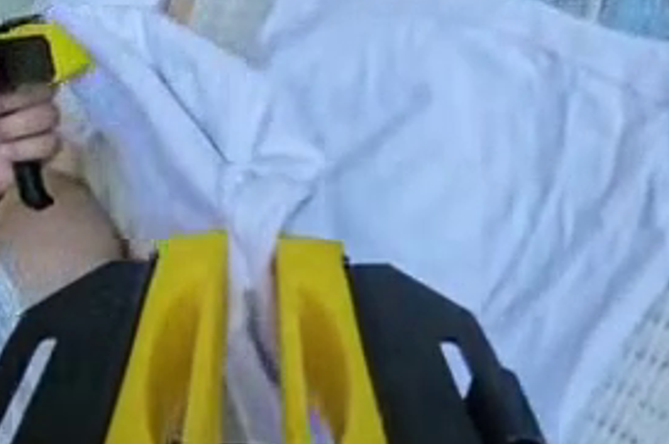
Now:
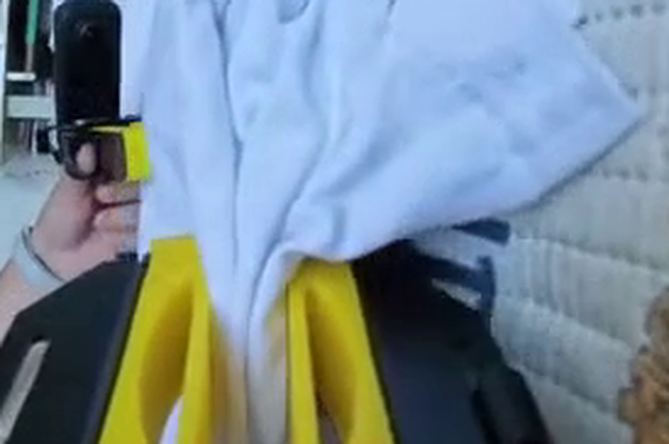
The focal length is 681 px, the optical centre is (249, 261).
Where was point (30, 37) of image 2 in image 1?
out of view
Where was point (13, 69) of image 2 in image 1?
out of view
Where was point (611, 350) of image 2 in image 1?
out of view
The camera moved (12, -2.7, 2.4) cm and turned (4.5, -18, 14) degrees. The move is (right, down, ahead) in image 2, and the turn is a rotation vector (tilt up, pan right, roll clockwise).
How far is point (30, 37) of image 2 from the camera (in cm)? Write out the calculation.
Same point in image 1: out of view, so can't triangulate
Depth by eye ~ 212.1 cm
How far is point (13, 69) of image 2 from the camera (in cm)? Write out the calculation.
Same point in image 1: out of view, so can't triangulate
Depth by eye ~ 211.7 cm
